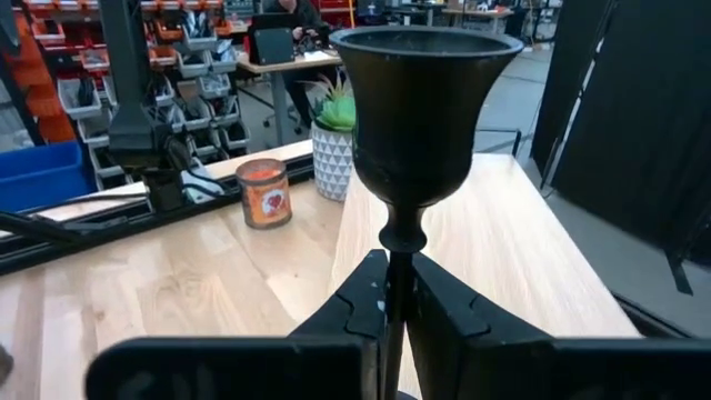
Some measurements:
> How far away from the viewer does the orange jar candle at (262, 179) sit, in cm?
Roughly 52.4 centimeters.
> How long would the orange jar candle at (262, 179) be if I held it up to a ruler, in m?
It measures roughly 0.111 meters.
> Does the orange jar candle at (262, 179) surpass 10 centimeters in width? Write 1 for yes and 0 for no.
0
